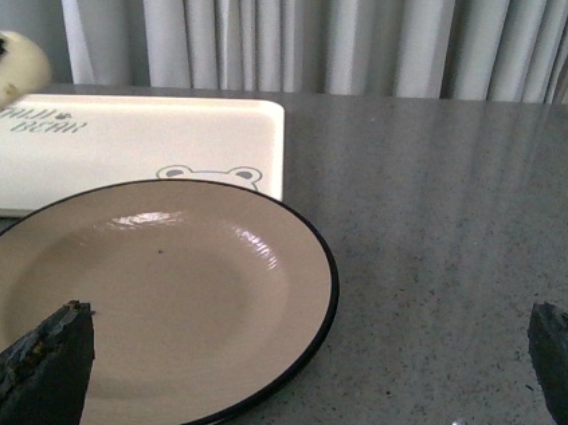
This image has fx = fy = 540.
Query: How far apart are the fingertips and the plate at 207,279?
Result: 24.8 cm
